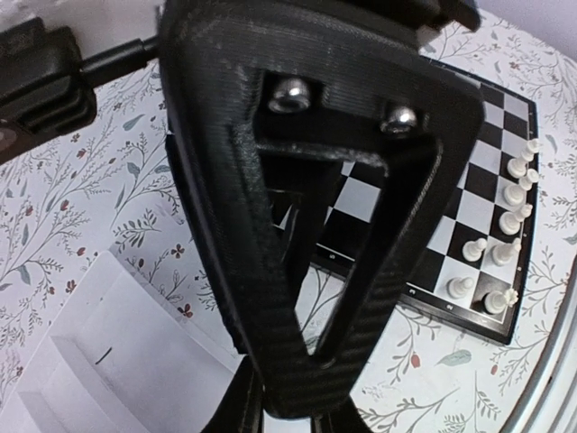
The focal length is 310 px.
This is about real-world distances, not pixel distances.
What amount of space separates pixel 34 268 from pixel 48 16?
33.4 centimetres

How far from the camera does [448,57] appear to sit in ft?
1.080

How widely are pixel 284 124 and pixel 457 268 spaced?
0.690 feet

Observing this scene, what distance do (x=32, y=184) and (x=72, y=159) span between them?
0.258ft

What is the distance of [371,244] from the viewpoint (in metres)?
0.061

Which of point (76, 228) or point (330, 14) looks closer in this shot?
point (330, 14)

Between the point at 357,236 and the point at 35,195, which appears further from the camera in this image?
the point at 35,195

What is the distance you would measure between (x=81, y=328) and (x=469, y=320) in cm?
33.1

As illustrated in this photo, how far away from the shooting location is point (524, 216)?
0.186 m

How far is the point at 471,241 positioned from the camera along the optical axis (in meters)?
0.208

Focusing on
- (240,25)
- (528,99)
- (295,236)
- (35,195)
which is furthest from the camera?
(35,195)

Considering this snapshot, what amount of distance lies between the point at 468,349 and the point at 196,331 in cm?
21.5

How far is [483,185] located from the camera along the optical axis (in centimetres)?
23.0

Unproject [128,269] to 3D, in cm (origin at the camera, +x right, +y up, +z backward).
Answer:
(-14.5, -5.3, -25.5)

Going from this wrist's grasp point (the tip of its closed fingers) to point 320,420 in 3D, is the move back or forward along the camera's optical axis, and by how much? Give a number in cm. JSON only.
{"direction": "back", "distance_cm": 3.4}

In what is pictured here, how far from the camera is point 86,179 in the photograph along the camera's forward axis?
12.19 inches

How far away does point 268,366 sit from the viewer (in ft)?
0.176

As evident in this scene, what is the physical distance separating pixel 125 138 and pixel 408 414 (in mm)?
396

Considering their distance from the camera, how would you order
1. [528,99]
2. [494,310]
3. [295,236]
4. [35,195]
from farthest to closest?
[35,195] > [528,99] > [494,310] > [295,236]

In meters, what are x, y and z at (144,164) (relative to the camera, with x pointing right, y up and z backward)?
(-0.152, 0.051, -0.305)

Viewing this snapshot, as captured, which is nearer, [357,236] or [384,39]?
[384,39]

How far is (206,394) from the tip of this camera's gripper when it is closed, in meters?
0.151

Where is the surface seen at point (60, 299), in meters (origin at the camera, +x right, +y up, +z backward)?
(-0.231, -0.090, -0.249)

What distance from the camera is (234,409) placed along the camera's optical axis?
0.201ft

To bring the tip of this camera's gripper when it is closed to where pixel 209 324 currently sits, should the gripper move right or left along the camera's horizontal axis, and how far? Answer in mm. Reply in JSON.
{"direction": "left", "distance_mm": 60}

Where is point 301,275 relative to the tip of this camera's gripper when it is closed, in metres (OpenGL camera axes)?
(0.006, 0.028, -0.022)

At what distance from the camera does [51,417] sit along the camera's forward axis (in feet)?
0.618
